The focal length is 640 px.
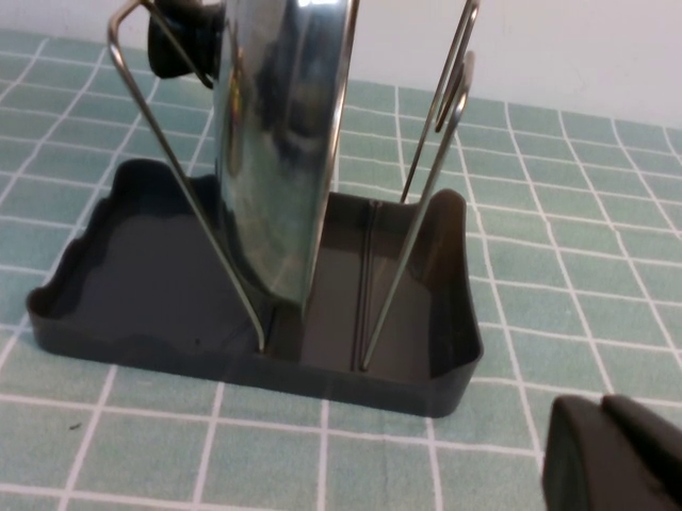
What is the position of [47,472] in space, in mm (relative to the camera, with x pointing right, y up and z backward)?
(-135, -94, -302)

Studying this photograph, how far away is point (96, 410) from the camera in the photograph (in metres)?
0.332

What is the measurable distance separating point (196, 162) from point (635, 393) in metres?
0.349

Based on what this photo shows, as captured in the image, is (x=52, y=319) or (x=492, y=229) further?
(x=492, y=229)

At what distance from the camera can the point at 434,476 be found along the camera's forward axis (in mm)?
339

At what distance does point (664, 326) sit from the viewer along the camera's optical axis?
46.3 centimetres

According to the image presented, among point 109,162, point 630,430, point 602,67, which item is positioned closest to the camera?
point 630,430

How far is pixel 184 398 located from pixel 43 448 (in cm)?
7.1

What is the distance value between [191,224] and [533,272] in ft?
0.823

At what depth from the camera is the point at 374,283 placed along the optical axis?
1.441 feet

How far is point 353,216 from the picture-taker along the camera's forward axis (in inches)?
18.79

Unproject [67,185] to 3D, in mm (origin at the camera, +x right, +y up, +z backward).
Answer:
(-185, 57, -444)

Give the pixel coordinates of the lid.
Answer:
(283, 137)

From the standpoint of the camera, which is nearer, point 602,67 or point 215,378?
point 215,378

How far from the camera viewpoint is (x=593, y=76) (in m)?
0.660

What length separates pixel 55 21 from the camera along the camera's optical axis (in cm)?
59.2

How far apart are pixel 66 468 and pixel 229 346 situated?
10.7 cm

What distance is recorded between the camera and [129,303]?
1.276 ft

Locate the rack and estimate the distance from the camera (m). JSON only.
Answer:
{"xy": [137, 289], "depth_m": 0.398}
